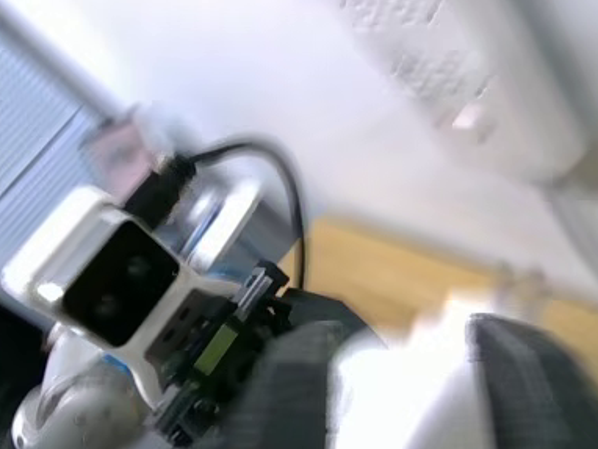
In camera coordinates, the spot at 583,75 has a depth of twenty-six centimetres.
The spot at 583,75 and the spot at 558,155 are four centimetres apart.
The spot at 171,171 appears at a camera distance of twenty-four centimetres.
